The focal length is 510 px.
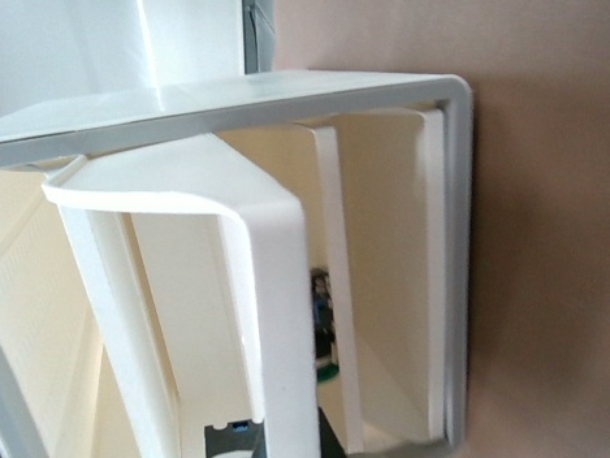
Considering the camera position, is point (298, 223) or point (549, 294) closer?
point (298, 223)

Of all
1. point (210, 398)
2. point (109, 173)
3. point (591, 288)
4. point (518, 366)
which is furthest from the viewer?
point (210, 398)

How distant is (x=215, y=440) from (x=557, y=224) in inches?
7.46

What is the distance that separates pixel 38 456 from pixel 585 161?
319 millimetres

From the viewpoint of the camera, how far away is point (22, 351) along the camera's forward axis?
28.4cm

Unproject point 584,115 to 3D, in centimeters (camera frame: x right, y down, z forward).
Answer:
(12.4, -5.1, 22.0)

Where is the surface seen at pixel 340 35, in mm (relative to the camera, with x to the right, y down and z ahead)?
(33, -180, 482)

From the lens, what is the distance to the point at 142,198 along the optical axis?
13.1cm

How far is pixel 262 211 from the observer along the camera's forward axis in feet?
0.351

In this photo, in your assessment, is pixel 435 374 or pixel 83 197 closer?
pixel 83 197

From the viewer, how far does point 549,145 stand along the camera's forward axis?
244 mm

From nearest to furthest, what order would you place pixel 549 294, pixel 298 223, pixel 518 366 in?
1. pixel 298 223
2. pixel 549 294
3. pixel 518 366

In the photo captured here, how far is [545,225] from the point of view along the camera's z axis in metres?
0.254

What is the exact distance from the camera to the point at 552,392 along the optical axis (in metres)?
0.267

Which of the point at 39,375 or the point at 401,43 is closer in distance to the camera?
the point at 39,375

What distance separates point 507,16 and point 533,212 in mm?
102

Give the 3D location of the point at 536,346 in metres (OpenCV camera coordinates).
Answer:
(0.132, 0.067, 0.275)

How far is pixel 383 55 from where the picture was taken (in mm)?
403

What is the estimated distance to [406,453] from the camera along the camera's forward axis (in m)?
0.372

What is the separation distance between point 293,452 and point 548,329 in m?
0.201

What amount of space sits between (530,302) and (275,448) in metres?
0.209

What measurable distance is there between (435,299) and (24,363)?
0.818 feet

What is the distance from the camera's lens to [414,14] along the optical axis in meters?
0.348
